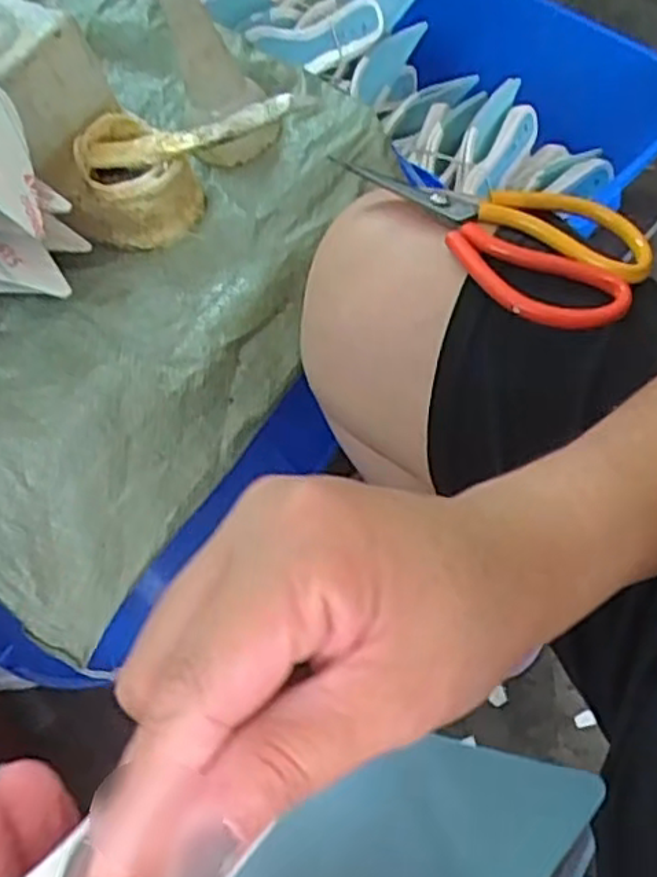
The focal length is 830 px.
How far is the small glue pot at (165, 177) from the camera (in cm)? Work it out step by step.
Opposite edges: (73, 141), (283, 118)
Actual span: about 15.3 cm
Apparent span = sqrt((283 - 73)^2 + (141 - 118)^2) = 211 px
Distance from the camera = focal length * actual span / apparent span = 830 * 15.3 / 211 = 60.2 cm
